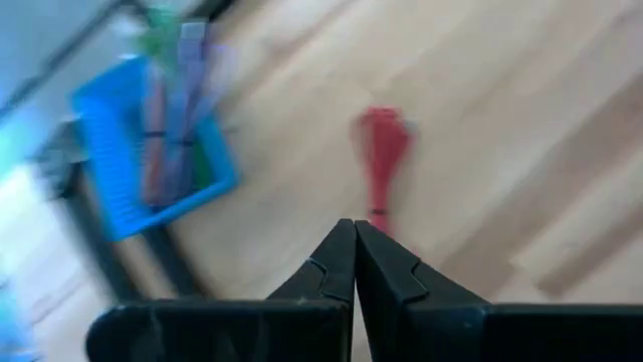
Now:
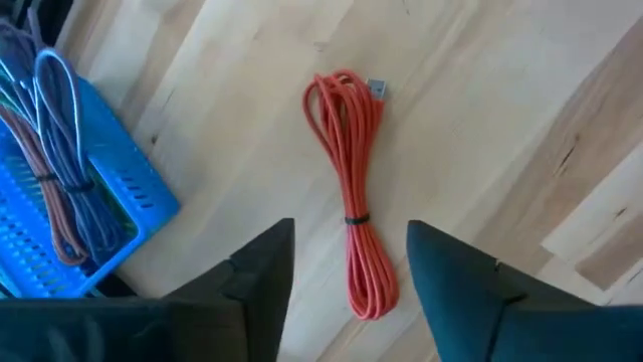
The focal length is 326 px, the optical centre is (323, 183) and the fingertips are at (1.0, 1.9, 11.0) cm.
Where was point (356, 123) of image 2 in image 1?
[390, 145]
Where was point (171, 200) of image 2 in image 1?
[238, 173]
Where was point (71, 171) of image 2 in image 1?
[183, 130]
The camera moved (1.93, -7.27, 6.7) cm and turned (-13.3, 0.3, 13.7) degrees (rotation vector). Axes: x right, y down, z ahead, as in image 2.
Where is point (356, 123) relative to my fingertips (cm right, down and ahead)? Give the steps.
Match in image 1: (390, 145)
Lens distortion: small
Corrected for the turn = (390, 145) rotated by (13.3, -0.3, -13.7) degrees = (371, 50)
Disparity in y = 50 − 123 = -73 px
Pixels from centre = 50 − 183 = -133 px
Depth = (focal length × move down − pixels from centre × move ahead) ÷ disparity = (326 × (-7.27) − (-133) × 6.7) ÷ (-73) = (-2370.02 − (-891.1)) ÷ (-73) = -1478.92 ÷ (-73) = 20.3 cm
Right of the camera = (x − centre x) × depth ÷ focal length = (356 − 323) × 20.3 ÷ 326 = 2.1 cm
Down from the camera = (y − centre y) × depth ÷ focal length = (123 − 183) × 20.3 ÷ 326 = -3.7 cm
From the fingertips = (right, down, depth) − fingertips = (2.1, -3.7, 20.3) − (1.0, 1.9, 11.0) = (1.1, -5.6, 9.3) cm
Is that point where the fingertips would close? no
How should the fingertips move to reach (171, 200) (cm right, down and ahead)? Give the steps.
Match in image 1: (238, 173)
Lens distortion: small
Corrected for the turn = (238, 173) rotated by (13.3, -0.3, -13.7) degrees = (225, 118)
Disparity in y = 118 − 200 = -82 px
Pixels from centre = 118 − 183 = -65 px
Depth = (focal length × move down − pixels from centre × move ahead) ÷ disparity = (326 × (-7.27) − (-65) × 6.7) ÷ (-82) = (-2370.02 − (-435.5)) ÷ (-82) = -1934.52 ÷ (-82) = 23.6 cm
Right of the camera = (x − centre x) × depth ÷ focal length = (171 − 323) × 23.6 ÷ 326 = -11.0 cm
Down from the camera = (y − centre y) × depth ÷ focal length = (200 − 183) × 23.6 ÷ 326 = 1.2 cm
From the fingertips = (right, down, depth) − fingertips = (-11.0, 1.2, 23.6) − (1.0, 1.9, 11.0) = (-12.0, -0.7, 12.6) cm
Is that point where the fingertips would close? no
